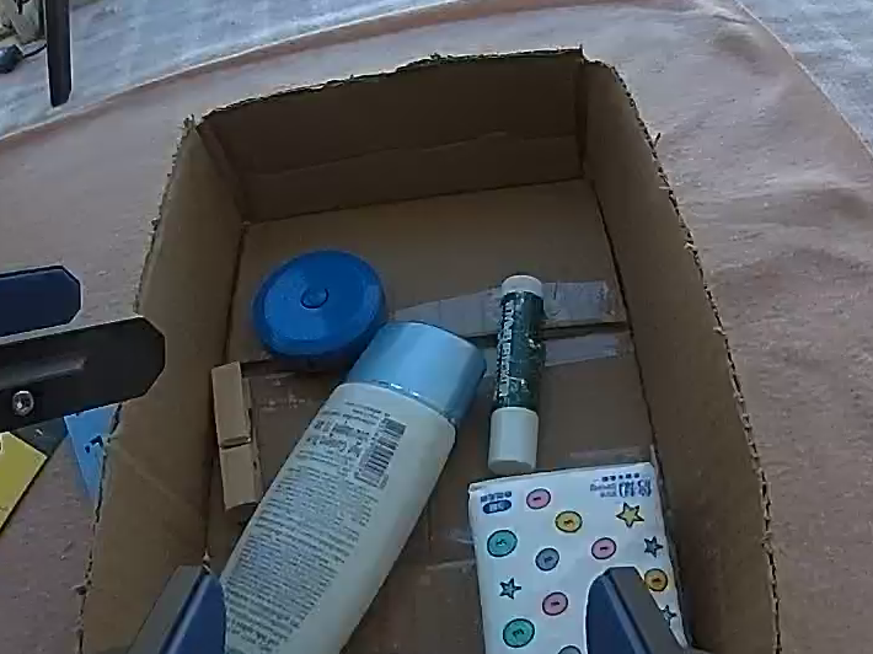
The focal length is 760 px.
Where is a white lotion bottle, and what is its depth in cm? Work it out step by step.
Position in the image: (344, 516)
Edge pixels: (265, 493), (392, 565)
Apparent size = √((392 − 265)² + (565 − 493)²) = 146 px
Actual size ≈ 4.2 cm
Depth = focal length × actual size ÷ apparent size = 760 × 4.2 ÷ 146 = 21.9 cm
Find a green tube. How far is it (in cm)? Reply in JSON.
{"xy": [518, 370], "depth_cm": 23.9}
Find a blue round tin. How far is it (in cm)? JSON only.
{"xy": [319, 314], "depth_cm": 26.1}
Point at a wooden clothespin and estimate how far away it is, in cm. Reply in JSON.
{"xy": [231, 433], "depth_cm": 24.7}
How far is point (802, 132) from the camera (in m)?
0.297
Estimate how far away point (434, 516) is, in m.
0.227
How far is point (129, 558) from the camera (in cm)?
19.6
